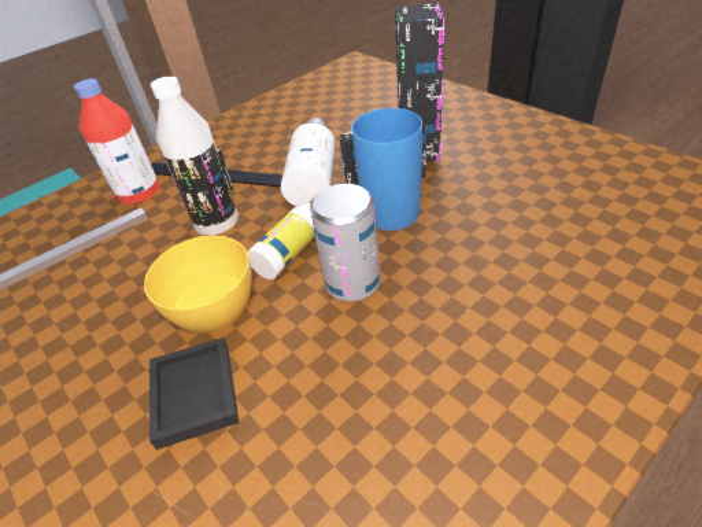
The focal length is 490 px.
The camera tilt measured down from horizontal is 44°.
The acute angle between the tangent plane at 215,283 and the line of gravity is 89°.
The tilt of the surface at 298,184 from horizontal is 90°.
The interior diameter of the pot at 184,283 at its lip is 0.11m.
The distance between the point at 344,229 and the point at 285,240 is 0.13m.
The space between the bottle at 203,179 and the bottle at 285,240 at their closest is 0.09m.
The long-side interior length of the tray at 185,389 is 0.08m.
